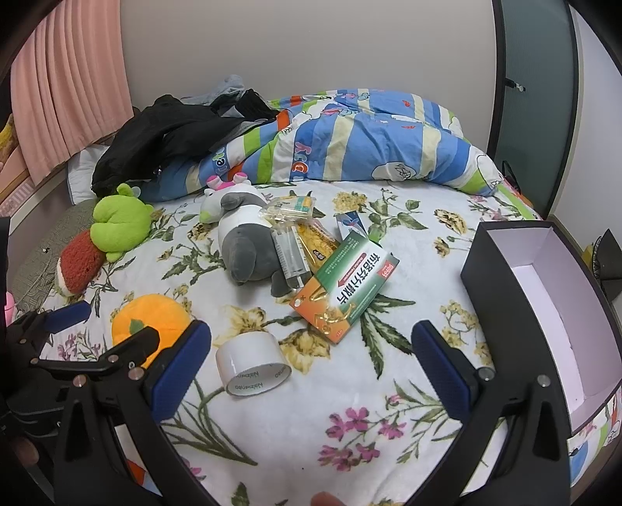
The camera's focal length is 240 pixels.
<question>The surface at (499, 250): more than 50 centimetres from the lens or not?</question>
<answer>No</answer>
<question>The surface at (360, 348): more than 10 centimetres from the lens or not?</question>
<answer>Yes</answer>
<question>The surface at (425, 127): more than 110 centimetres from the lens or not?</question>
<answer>No</answer>
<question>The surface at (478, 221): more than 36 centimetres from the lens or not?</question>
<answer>Yes</answer>
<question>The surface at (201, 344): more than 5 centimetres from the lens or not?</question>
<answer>Yes</answer>
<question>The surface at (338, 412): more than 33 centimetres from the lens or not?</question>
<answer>No</answer>
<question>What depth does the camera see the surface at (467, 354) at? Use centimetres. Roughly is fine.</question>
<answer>26 centimetres</answer>
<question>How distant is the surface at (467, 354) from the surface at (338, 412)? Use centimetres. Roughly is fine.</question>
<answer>19 centimetres</answer>
